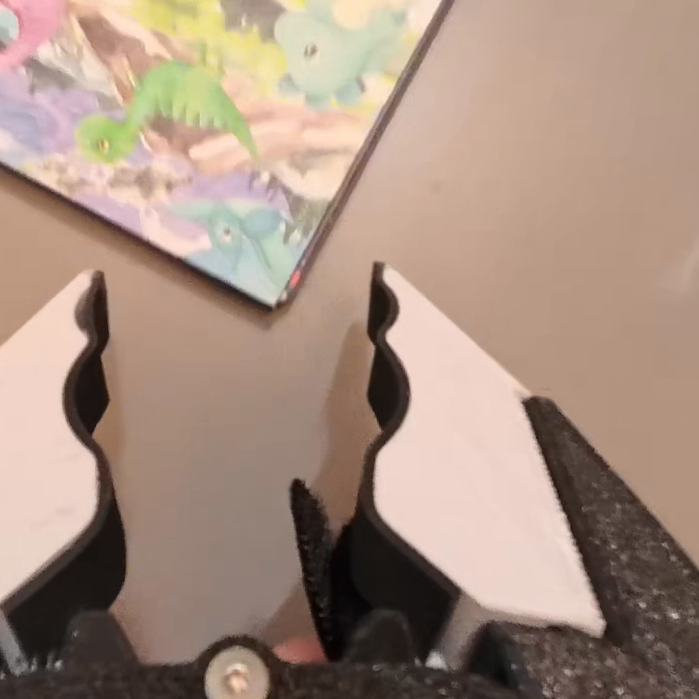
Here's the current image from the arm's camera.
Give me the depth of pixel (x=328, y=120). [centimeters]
17.8cm.
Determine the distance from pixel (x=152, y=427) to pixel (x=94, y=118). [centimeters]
10.1cm.
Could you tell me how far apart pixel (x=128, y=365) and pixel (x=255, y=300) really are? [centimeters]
4.4cm.
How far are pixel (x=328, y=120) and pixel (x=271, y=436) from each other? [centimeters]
10.1cm.
